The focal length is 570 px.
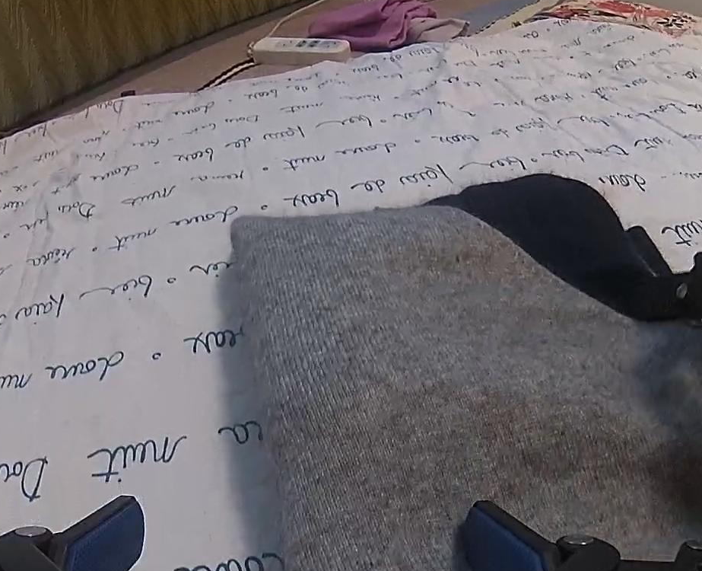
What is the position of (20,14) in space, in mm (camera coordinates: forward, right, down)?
(812, -569, -513)

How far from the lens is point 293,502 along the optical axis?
0.151m

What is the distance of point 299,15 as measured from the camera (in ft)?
4.469

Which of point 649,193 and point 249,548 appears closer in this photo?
point 249,548

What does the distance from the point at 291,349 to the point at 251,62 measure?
0.865 metres

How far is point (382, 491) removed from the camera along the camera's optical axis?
152 mm

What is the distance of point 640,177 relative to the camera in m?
0.380

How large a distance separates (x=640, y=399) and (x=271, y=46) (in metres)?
0.892

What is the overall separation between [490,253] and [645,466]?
0.366 feet

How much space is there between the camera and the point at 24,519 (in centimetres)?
19.4

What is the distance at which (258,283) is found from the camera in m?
0.221

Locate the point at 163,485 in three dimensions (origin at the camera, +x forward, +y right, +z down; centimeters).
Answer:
(20.6, -7.4, 7.8)

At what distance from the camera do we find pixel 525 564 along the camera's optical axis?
0.092 meters

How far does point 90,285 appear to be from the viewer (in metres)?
0.333

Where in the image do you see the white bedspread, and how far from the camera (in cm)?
[14,334], 30.0 cm

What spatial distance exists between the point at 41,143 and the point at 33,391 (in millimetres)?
441

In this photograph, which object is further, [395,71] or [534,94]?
[395,71]

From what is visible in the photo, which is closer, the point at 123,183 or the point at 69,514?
the point at 69,514
